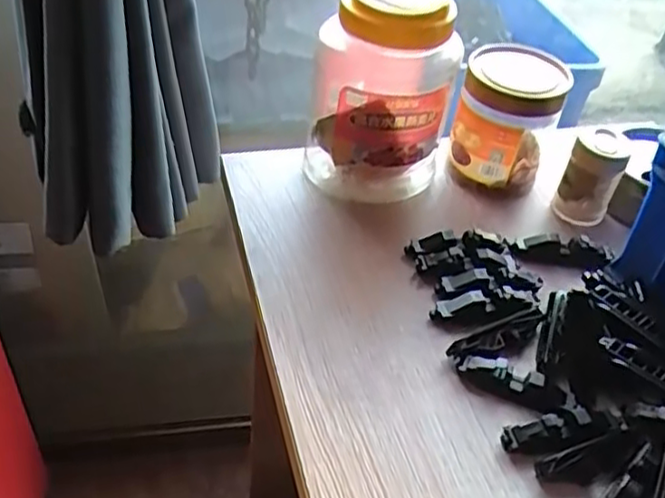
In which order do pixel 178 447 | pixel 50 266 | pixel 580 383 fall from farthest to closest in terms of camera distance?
pixel 178 447 → pixel 50 266 → pixel 580 383

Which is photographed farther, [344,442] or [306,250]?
[306,250]

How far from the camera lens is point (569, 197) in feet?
1.943

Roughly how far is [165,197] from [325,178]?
167 millimetres

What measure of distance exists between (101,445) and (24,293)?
0.294 metres

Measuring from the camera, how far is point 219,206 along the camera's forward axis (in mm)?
1176

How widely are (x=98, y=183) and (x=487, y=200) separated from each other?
354mm

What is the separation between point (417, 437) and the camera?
1.403ft

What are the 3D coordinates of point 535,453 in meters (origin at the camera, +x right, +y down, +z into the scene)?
(0.124, 0.124, 0.417)

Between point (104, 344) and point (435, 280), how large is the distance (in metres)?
1.016

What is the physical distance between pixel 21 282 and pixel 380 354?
2.826 ft

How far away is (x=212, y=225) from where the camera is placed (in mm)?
1227

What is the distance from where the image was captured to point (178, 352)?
4.679ft

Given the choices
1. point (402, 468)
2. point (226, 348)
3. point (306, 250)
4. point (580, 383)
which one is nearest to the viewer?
point (402, 468)

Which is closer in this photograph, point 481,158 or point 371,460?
point 371,460

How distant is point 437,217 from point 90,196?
0.328 meters

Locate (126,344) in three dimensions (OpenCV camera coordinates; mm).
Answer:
(-418, 194, 1391)

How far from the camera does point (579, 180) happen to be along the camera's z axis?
57.8cm

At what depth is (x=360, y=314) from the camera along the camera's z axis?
1.672 feet

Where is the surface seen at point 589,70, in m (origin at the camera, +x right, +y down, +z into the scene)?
(0.430, -0.300, 1.150)

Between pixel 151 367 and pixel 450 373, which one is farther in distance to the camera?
pixel 151 367

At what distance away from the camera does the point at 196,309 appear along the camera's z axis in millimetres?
1366

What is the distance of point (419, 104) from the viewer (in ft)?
1.772
